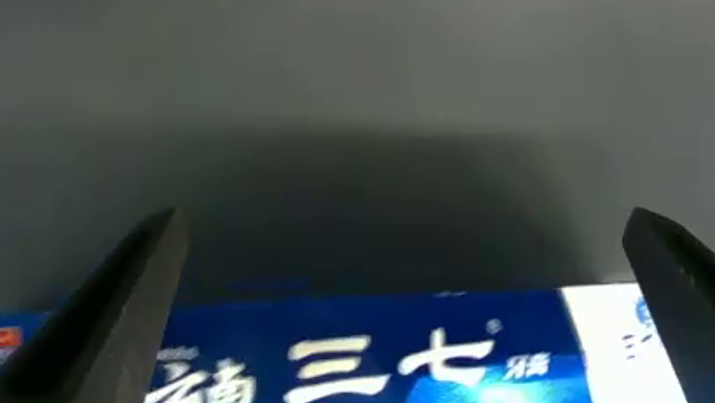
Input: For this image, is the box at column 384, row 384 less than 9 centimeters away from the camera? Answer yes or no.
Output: No
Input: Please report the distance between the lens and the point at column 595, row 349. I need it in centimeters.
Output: 17
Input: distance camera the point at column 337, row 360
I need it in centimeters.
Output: 14
